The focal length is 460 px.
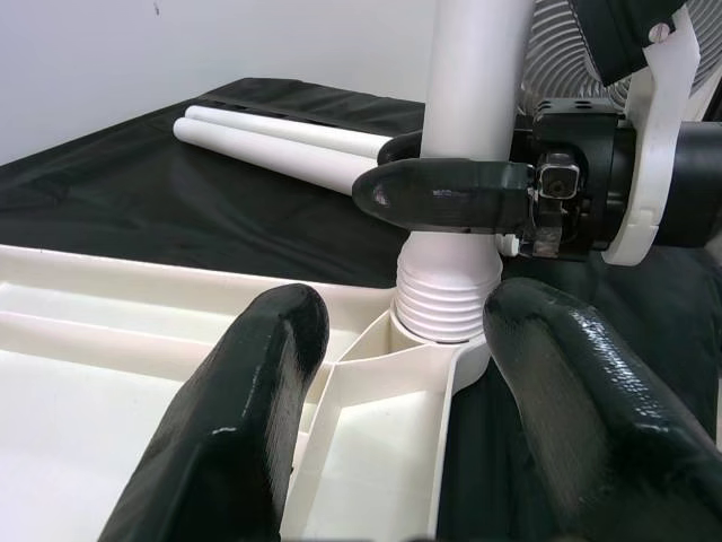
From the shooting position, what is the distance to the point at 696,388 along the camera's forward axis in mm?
219

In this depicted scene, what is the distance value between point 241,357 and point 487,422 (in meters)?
0.164

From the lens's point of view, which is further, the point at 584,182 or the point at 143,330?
the point at 143,330

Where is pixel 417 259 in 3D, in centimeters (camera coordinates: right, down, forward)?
(2.3, -0.5, 20.3)

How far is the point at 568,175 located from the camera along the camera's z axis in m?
0.150

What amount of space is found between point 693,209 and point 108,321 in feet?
0.911

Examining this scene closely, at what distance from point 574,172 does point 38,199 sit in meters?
0.427

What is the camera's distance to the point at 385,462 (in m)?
0.184

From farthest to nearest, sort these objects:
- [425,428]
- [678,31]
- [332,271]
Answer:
[332,271] → [425,428] → [678,31]

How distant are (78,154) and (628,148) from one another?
496 mm

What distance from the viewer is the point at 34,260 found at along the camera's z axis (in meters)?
0.276

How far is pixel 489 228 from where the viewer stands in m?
0.162

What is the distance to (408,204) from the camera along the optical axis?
0.160 meters

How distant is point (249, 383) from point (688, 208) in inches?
6.07

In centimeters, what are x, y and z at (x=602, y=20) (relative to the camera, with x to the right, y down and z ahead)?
(7.0, -7.3, 13.7)

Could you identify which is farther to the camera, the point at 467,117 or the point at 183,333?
the point at 183,333

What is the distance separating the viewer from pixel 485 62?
15.5 centimetres

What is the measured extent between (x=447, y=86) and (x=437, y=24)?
2.2cm

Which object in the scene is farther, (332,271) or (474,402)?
(332,271)

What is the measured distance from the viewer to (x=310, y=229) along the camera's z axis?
34.0 cm

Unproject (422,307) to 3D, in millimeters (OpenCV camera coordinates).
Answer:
(25, 17, 205)

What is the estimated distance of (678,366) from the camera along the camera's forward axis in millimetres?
230

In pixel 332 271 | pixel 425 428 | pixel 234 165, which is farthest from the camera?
pixel 234 165
